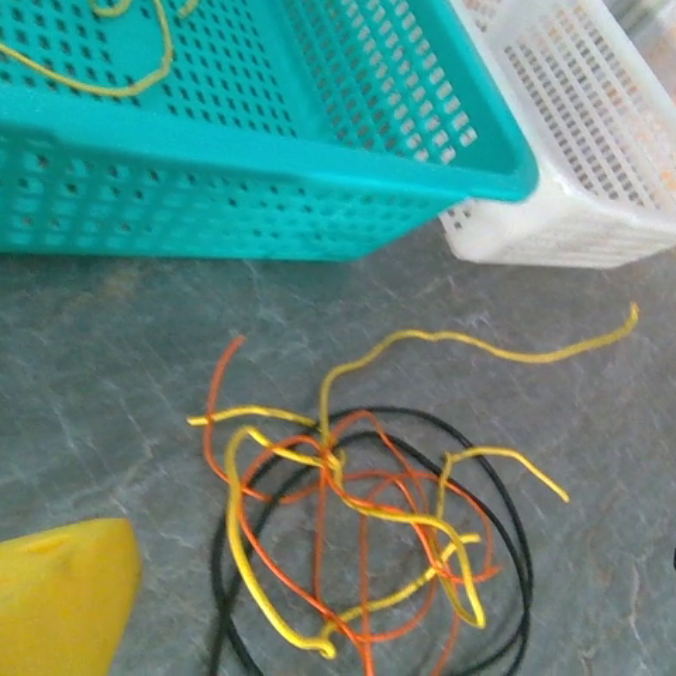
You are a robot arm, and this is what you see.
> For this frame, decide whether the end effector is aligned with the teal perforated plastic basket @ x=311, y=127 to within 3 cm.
No.
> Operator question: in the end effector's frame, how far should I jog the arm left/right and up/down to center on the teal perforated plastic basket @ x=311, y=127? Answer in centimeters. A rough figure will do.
Left: 6 cm, then up: 4 cm.
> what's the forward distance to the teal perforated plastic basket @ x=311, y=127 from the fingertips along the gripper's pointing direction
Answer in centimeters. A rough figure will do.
30 cm.
